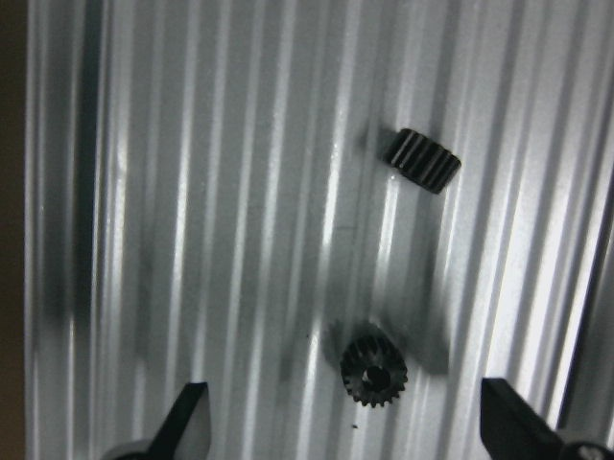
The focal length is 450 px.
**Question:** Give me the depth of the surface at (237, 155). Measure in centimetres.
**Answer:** 14.7 cm

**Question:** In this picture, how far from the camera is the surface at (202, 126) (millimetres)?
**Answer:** 145 mm

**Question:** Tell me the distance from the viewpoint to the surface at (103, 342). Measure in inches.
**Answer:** 6.2 in

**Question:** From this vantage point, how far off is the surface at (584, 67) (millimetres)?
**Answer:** 143 mm

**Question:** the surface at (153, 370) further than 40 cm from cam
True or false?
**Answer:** false

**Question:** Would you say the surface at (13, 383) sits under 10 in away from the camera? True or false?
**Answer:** true

